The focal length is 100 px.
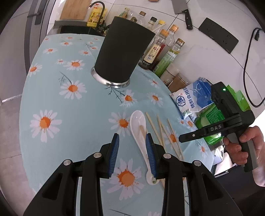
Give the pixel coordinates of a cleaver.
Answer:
(182,11)

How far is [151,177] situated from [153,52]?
42.0 centimetres

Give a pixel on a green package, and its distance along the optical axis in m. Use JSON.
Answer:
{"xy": [213, 116], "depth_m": 0.290}

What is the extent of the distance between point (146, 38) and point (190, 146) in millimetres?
300

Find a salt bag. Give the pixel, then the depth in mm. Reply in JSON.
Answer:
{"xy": [194, 99], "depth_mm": 328}

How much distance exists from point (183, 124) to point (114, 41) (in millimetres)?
303

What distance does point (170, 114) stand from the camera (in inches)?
11.74

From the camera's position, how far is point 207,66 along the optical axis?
306mm

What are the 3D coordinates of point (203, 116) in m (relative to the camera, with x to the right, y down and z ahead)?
(0.269, 0.022, 0.328)

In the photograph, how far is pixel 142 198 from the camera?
120mm

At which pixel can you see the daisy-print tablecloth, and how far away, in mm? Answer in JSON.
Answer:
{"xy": [66, 108], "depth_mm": 158}

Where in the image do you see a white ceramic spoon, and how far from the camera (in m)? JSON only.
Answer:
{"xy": [138, 126], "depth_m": 0.193}

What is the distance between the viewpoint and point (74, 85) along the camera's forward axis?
197 mm

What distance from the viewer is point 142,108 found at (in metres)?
0.255

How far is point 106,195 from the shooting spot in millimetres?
105

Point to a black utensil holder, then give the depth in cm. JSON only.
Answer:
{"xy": [123, 51], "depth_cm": 19.1}

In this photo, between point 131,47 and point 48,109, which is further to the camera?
point 131,47

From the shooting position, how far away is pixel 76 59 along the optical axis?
25.9cm

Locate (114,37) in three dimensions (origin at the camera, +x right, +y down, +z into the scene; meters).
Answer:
(-0.038, -0.152, 0.171)

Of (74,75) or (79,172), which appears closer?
(79,172)

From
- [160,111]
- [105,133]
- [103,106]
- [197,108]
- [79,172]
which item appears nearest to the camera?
[79,172]

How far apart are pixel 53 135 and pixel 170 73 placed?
413 mm

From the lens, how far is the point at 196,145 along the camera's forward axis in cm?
26.9
